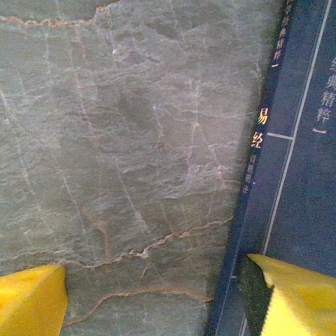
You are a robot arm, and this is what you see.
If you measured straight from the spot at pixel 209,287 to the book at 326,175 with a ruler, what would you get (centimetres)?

6 centimetres

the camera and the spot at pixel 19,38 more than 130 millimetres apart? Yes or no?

No

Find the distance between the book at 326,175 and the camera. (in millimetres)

91 millimetres

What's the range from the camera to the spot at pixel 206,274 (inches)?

4 inches

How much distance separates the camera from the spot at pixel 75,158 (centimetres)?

8 centimetres

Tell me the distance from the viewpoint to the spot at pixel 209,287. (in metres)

0.10 metres

